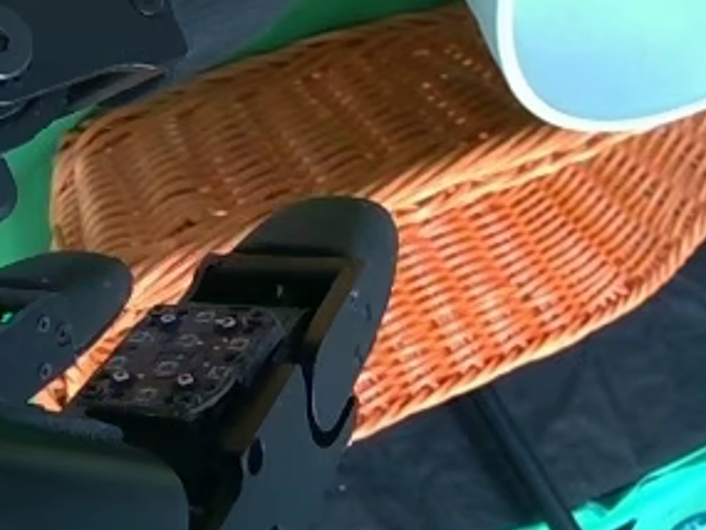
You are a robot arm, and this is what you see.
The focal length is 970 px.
When the spot at pixel (392, 454) and the spot at pixel (469, 78) are compared by distance to the camera, the closer is the spot at pixel (469, 78).
Of the spot at pixel (637, 65) and the spot at pixel (506, 399), the one nearer the lens is the spot at pixel (637, 65).
The spot at pixel (543, 432) sits ninety-six centimetres from the camera.
Between the spot at pixel (340, 21) and the spot at pixel (298, 338), the one closer to the camera is the spot at pixel (298, 338).
